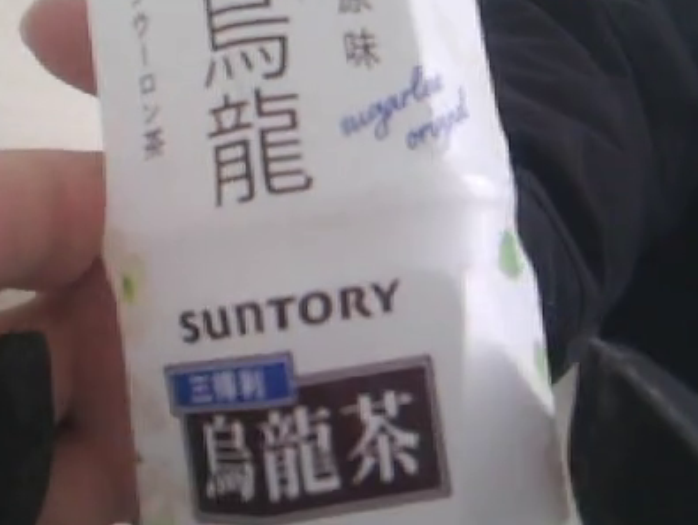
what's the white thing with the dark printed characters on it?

it's a suntory oolong tea drink.

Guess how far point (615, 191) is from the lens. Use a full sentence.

Looking through the camera, point (615, 191) is about 38.0 cm away.

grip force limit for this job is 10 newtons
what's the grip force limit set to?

the grip force limit is 10 newtons.

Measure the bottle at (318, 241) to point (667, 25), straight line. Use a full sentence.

The actual distance between the bottle at (318, 241) and point (667, 25) is close to 39.6 cm.

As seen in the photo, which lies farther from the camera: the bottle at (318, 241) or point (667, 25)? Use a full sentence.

Given the bottle at (318, 241) and point (667, 25), the farther one from the lens is point (667, 25).

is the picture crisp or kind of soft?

soft and a bit blurry

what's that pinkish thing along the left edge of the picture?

fingers of a person's hand

